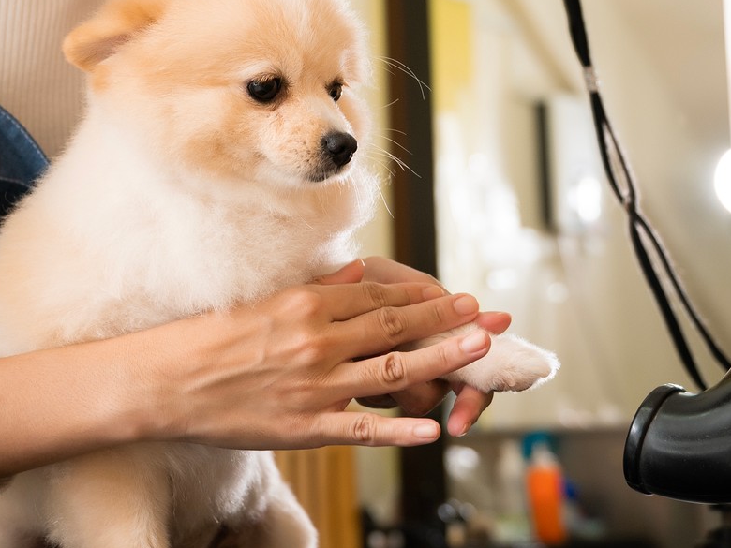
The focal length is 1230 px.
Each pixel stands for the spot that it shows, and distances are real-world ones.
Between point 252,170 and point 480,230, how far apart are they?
2.62 metres

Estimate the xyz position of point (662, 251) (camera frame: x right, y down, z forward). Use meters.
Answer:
(0.28, -0.02, 1.24)

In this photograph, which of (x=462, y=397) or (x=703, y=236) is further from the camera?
(x=703, y=236)

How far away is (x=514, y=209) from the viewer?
3.60 metres

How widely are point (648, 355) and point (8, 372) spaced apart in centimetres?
276

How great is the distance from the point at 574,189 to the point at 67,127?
2.65 m

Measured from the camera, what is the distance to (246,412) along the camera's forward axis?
0.81 m

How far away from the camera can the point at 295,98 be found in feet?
2.99

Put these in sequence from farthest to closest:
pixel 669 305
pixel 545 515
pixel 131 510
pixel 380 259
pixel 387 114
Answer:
pixel 545 515
pixel 387 114
pixel 669 305
pixel 380 259
pixel 131 510

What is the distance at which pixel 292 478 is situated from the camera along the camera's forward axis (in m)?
2.48

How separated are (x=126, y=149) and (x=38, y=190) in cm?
10

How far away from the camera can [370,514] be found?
9.72ft

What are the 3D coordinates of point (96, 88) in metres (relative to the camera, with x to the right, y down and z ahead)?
(-0.21, -0.15, 0.95)

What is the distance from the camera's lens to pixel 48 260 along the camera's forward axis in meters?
0.89

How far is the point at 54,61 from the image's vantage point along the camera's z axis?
1.13 meters

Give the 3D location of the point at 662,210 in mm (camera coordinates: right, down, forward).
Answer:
(720, -159, 3207)

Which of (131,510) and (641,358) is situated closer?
(131,510)

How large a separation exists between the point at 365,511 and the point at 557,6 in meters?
1.54

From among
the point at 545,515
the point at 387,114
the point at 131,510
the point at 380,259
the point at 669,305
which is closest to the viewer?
the point at 131,510

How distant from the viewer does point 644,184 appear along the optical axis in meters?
3.22

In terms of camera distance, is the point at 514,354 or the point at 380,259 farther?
the point at 380,259

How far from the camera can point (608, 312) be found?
3546 mm

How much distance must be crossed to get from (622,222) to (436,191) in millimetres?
430
